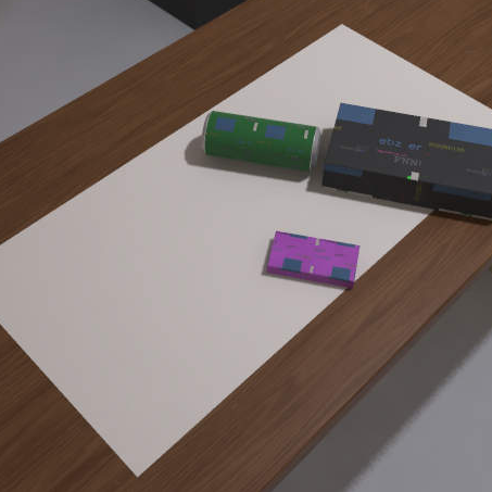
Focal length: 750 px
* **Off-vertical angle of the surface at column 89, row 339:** 90°
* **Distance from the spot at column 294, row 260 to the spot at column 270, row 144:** 14.5 cm
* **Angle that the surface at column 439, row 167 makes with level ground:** 0°
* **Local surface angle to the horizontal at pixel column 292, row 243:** 0°
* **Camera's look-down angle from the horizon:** 53°
